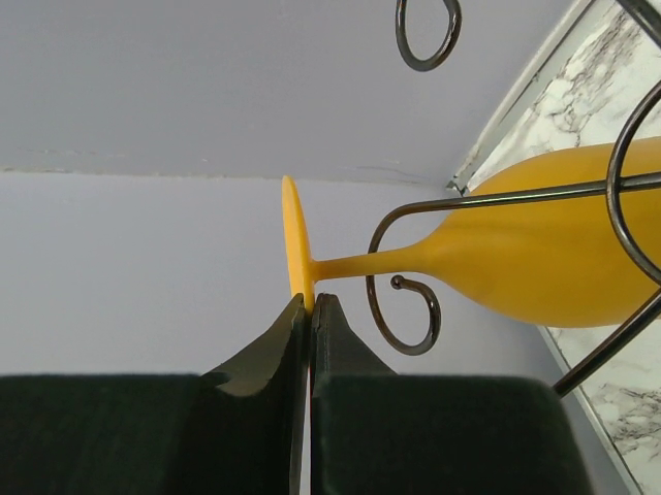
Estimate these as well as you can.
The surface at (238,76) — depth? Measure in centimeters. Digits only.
41.7

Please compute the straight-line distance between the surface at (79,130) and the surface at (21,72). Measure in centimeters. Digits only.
6.8

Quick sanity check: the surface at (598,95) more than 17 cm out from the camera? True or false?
True

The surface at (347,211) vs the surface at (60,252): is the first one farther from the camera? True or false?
True

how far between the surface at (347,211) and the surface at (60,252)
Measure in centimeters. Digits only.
33.0

